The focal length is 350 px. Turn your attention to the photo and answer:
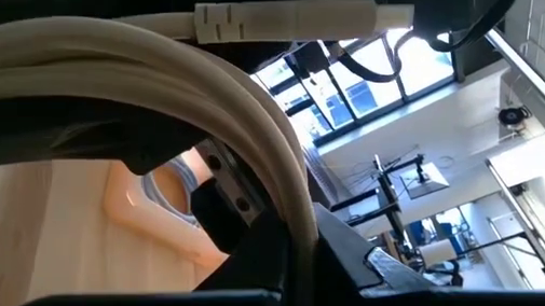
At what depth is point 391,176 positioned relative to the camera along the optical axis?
3.506 meters

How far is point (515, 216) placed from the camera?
4.561 metres

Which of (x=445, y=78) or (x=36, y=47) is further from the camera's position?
(x=445, y=78)

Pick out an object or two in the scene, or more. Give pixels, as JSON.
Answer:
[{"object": "beige coiled cable", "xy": [131, 70]}]

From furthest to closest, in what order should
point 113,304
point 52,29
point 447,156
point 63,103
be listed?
point 447,156, point 63,103, point 52,29, point 113,304

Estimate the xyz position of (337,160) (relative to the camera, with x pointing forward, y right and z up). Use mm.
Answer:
(4890, 905, -100)

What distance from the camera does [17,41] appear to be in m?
0.075

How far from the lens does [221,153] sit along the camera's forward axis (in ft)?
0.444

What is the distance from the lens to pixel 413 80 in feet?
15.038

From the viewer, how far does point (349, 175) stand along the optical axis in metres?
4.937

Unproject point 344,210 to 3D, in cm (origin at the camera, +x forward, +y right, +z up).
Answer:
(361.4, 74.9, -59.9)

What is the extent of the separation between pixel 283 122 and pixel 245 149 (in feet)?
0.049

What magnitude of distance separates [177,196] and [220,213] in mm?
393

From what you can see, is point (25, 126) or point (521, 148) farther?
point (521, 148)

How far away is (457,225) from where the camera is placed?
476.3 centimetres

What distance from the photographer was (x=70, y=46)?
0.079 metres

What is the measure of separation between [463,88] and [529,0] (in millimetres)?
1125

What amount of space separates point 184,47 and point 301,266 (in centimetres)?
5.9
